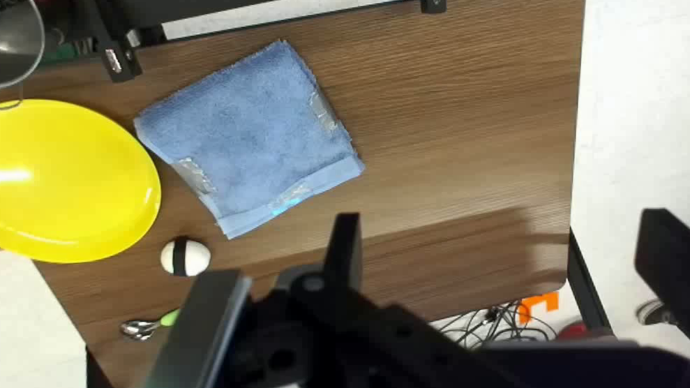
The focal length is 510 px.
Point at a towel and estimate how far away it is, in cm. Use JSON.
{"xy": [248, 133], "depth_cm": 48.7}
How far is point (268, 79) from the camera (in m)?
0.465
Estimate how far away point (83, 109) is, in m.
0.467
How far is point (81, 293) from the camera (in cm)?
57.9
